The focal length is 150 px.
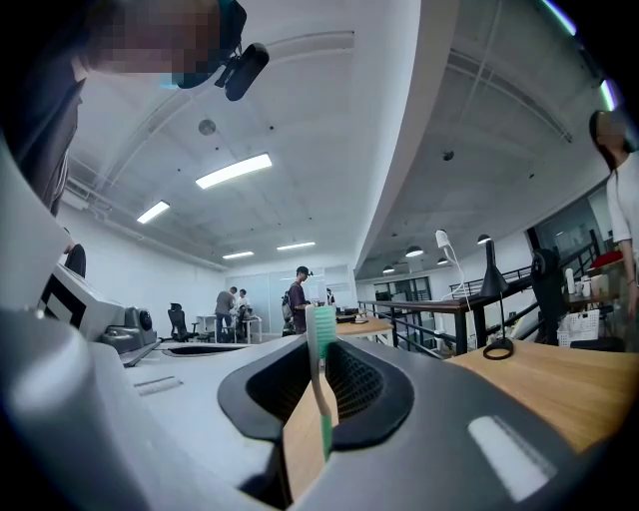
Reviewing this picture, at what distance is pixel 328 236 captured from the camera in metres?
5.309

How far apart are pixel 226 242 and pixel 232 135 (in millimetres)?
4091

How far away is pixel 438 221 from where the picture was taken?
161.75 inches

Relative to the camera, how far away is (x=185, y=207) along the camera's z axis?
2989 millimetres

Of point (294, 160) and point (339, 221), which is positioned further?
point (339, 221)

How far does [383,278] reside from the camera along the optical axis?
17.122ft

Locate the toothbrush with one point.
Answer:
(316,370)

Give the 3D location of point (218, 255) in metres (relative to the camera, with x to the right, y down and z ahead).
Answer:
(-3.772, -0.062, 4.993)

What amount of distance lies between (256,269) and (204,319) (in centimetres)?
243.2

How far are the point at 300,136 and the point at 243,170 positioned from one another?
3.572 ft

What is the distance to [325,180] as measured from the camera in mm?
2920

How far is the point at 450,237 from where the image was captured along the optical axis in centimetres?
486.0

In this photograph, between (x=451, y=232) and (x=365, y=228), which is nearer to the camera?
(x=365, y=228)

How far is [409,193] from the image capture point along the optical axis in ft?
9.881

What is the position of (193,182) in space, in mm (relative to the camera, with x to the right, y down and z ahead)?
(-2608, -1557, 2378)

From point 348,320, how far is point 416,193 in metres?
3.161

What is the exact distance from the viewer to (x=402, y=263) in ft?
17.290

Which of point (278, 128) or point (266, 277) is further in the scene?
point (266, 277)
